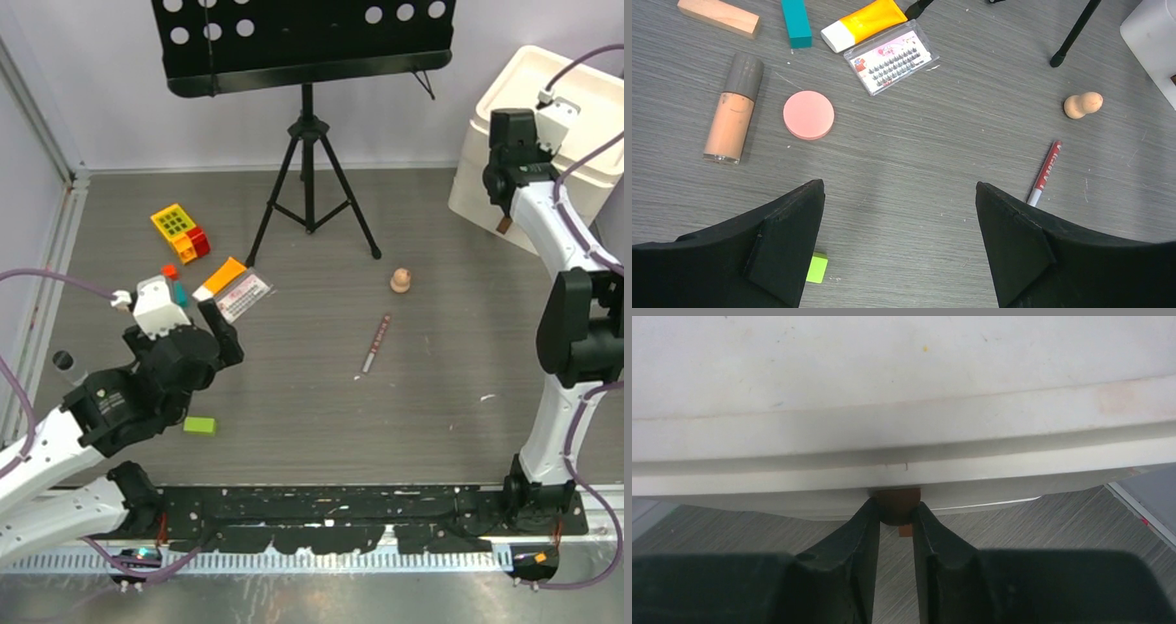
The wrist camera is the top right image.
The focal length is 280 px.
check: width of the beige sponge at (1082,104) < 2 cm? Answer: No
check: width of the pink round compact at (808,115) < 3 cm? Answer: No
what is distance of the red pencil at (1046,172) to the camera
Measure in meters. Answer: 0.412 m
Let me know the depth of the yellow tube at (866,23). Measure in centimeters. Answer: 34.9 cm
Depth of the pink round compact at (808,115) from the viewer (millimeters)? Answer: 309 mm
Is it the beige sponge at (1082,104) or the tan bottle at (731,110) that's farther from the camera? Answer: The beige sponge
